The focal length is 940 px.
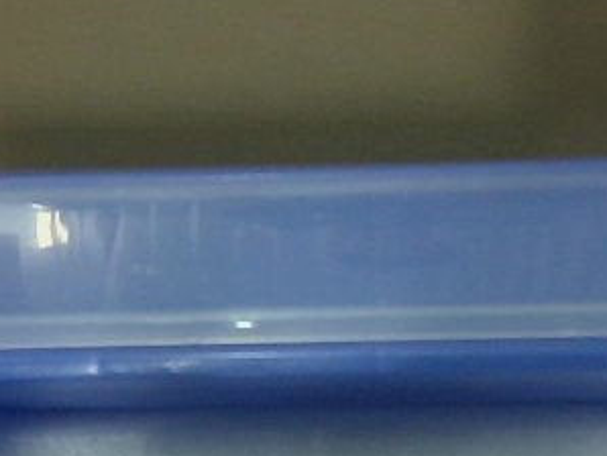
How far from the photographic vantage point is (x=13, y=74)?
0.699 feet

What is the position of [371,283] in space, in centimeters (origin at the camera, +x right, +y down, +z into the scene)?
(1.1, 0.9, 15.0)

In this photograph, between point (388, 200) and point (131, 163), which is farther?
point (131, 163)

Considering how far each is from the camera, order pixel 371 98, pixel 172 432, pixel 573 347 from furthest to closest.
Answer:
pixel 371 98 → pixel 172 432 → pixel 573 347

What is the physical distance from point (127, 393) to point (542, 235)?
0.251 feet

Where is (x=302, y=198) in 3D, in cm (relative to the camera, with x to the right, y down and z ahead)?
(0.0, -0.5, 16.4)

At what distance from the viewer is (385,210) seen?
0.161 m

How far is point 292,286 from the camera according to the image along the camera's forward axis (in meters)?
0.151

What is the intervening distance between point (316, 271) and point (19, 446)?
7.8 cm

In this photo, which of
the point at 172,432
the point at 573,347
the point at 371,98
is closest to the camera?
the point at 573,347

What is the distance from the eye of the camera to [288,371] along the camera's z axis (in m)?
0.146

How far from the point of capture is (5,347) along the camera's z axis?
0.487 feet

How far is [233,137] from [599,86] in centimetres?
8.0

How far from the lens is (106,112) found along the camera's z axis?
21.3 centimetres

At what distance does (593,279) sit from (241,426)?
7.6cm

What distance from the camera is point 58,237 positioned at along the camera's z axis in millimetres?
161

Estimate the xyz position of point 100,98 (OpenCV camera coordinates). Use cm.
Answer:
(-4.5, -2.8, 21.2)

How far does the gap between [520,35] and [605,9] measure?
19 mm

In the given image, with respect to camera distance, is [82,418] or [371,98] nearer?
[82,418]

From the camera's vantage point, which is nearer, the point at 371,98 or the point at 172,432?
the point at 172,432

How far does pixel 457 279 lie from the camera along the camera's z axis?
15.0cm

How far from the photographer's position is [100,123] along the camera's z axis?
0.698 feet

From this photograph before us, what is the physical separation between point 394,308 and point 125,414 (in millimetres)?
69
